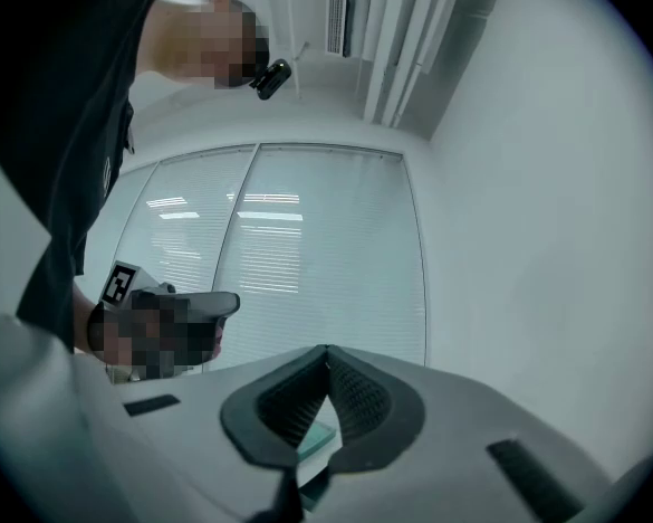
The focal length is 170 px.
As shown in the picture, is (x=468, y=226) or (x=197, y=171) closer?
(x=468, y=226)

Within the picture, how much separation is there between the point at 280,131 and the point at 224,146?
48.6 centimetres

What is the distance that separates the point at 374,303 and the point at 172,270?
114.7 centimetres

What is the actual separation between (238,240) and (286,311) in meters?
0.47

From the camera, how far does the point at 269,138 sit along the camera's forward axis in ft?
3.74

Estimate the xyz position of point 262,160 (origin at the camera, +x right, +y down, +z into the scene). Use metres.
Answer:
(-0.463, -0.740, 1.084)

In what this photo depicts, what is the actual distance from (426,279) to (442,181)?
76.9cm

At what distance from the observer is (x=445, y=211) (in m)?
0.91

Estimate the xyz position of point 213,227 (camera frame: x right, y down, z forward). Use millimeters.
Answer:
(-671, -206, 886)

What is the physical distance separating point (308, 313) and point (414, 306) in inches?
20.06

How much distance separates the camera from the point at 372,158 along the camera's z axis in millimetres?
1107

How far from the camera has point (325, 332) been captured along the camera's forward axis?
0.72 m

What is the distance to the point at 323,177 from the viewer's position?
102.8cm

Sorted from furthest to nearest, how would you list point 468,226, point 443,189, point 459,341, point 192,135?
1. point 192,135
2. point 443,189
3. point 468,226
4. point 459,341

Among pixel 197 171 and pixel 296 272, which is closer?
pixel 296 272

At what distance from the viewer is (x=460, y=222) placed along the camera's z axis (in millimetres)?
841

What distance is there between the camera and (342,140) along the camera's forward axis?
1.13 metres

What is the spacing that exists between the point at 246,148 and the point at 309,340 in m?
1.44

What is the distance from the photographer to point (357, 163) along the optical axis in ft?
3.54

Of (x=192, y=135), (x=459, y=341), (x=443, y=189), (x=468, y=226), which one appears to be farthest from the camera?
(x=192, y=135)

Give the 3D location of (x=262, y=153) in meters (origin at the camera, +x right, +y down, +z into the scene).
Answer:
(-0.481, -0.821, 1.113)

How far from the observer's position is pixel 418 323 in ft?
2.35

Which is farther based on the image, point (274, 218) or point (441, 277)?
point (274, 218)
